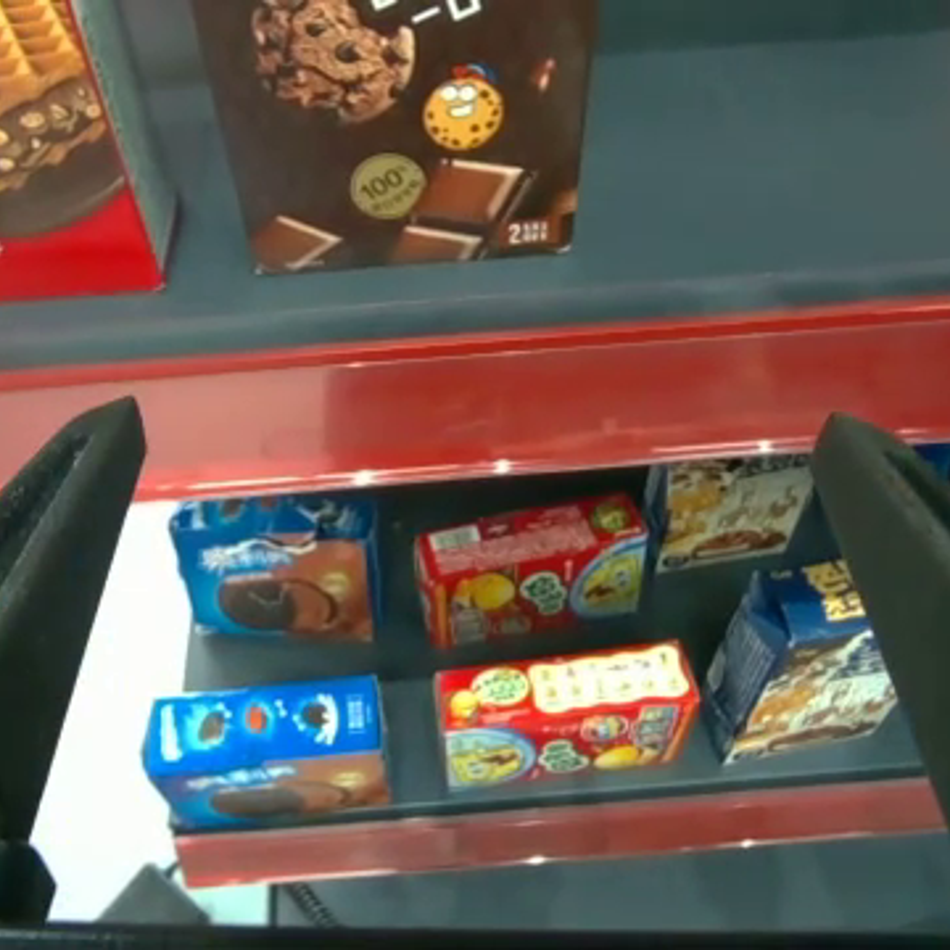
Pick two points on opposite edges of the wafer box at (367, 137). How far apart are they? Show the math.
Physical size ≈ 8.0 cm
Endpoints: (228, 137), (581, 137)
Apparent size = 581 - 228 = 353 px
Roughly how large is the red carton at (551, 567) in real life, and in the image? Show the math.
Physical size ≈ 14.1 cm
Endpoints: (420, 591), (645, 550)
Apparent size = √((645 - 420)² + (591 - 550)²) = 229 px
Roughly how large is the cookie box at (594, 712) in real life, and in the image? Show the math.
Physical size ≈ 13.5 cm
Endpoints: (444, 732), (697, 699)
Apparent size = √((697 - 444)² + (732 - 699)²) = 255 px
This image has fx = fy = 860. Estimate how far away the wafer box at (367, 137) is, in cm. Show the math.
Depth = focal length × physical size / apparent size = 860 × 8.0 / 353 = 19.5 cm
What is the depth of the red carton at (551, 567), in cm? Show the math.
Depth = focal length × physical size / apparent size = 860 × 14.1 / 229 = 53.0 cm
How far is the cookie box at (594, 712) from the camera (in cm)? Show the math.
Depth = focal length × physical size / apparent size = 860 × 13.5 / 255 = 45.5 cm
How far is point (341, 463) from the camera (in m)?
0.220
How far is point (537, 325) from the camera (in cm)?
21.4
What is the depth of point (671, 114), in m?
0.274
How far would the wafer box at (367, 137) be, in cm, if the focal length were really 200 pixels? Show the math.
Depth = focal length × physical size / apparent size = 200 × 8.0 / 353 = 4.5 cm
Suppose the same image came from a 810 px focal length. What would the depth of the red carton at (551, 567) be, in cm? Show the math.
Depth = focal length × physical size / apparent size = 810 × 14.1 / 229 = 49.9 cm
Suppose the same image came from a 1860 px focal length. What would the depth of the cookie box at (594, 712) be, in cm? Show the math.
Depth = focal length × physical size / apparent size = 1860 × 13.5 / 255 = 98.5 cm
